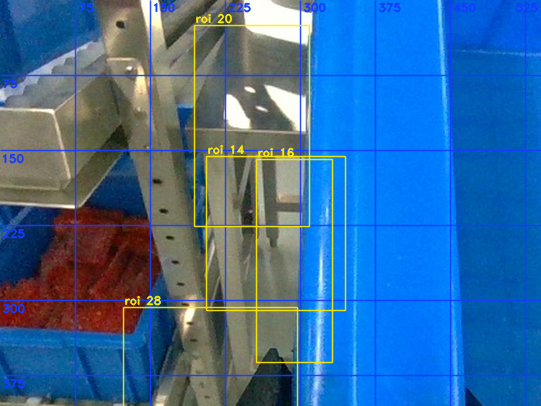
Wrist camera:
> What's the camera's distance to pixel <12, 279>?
100cm
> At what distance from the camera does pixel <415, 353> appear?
7cm
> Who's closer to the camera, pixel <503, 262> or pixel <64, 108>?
Pixel <503, 262>
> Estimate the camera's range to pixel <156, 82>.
59cm
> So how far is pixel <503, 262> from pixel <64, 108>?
41cm
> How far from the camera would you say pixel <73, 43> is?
71cm
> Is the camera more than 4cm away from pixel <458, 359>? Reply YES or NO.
YES
